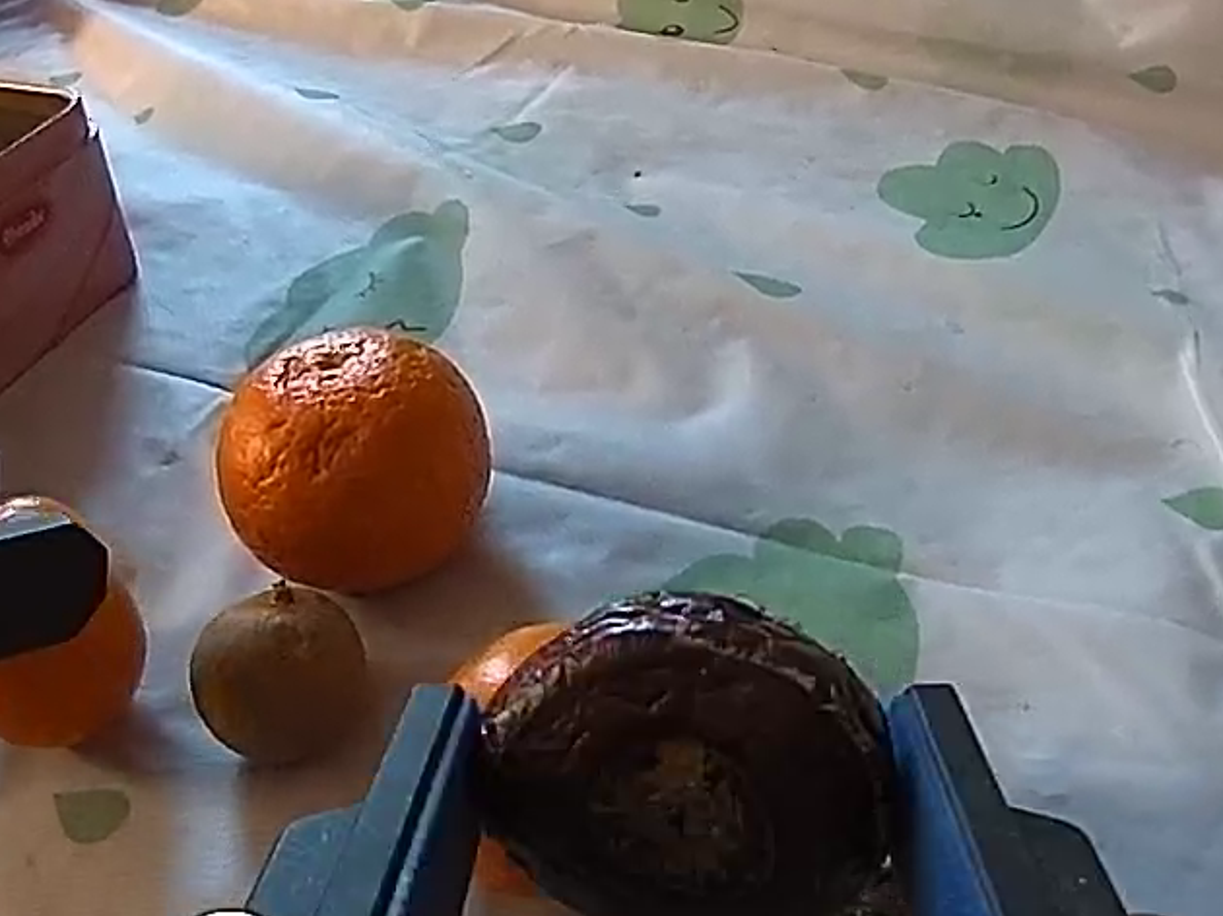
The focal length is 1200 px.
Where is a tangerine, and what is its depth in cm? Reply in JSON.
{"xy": [352, 447], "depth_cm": 17.6}
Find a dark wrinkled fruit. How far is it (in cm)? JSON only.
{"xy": [686, 763], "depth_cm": 10.5}
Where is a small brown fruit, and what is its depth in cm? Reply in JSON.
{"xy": [276, 676], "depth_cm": 15.7}
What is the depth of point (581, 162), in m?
0.303
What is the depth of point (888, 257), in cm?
26.4
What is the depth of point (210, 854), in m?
0.154
